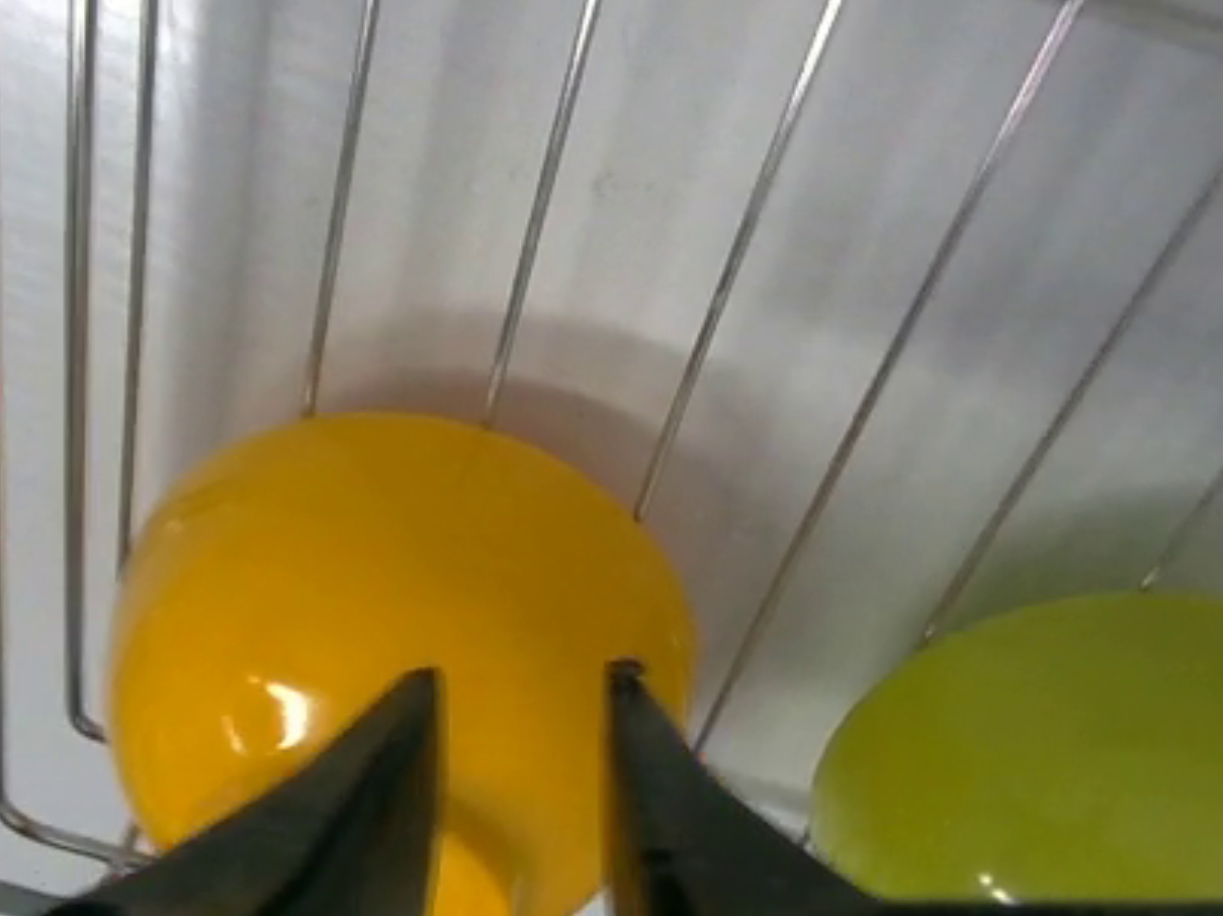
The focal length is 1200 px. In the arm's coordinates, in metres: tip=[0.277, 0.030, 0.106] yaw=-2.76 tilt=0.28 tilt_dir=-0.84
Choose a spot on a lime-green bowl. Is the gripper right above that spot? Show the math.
Lime-green bowl: at (1115, 747)
Where the gripper would land: (570, 442)
Offset right in the image ≈ 0.092 m
Offset up in the image ≈ -0.036 m
Image right, in the arm's axes = (cos(yaw), sin(yaw)) = (cos(-2.76), sin(-2.76)) = (-0.928, -0.372)
Image up, in the arm's axes = (-sin(yaw), cos(yaw)) = (0.372, -0.928)
Move = offset right × image right + offset up × image up = 0.092 × (-0.928, -0.372) + (-0.036) × (0.372, -0.928) = (-0.099, -0.001) m
Goal = tip + move = (0.277, 0.030) + (-0.099, -0.001) = (0.178, 0.029) m
Length of the move = √((-0.099)² + (-0.001)²) = 0.099 m
Lined up (within 0.02 m)? 0.099 ≥ 0.02, so no
